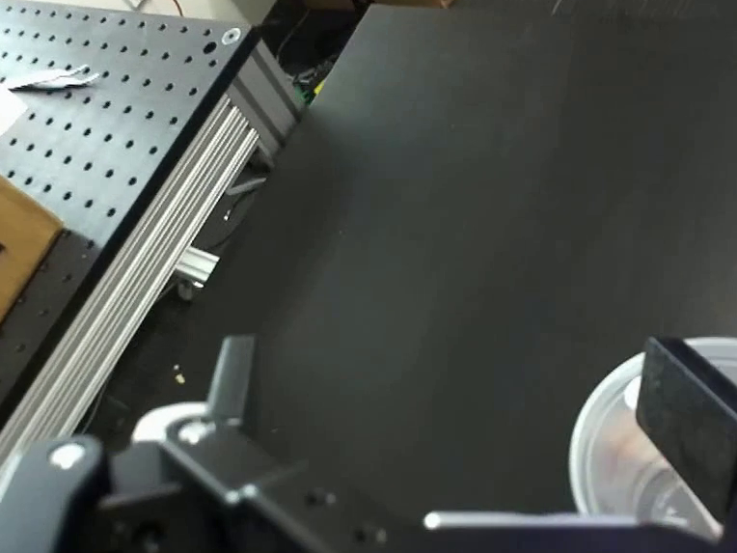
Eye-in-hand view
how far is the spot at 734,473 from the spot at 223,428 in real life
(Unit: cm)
8.9

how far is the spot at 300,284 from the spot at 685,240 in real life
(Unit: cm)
22.9

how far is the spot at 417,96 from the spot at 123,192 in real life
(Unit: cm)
21.4

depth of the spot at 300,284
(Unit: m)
0.470

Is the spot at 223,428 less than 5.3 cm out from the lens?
no

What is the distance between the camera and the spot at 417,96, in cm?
50.5

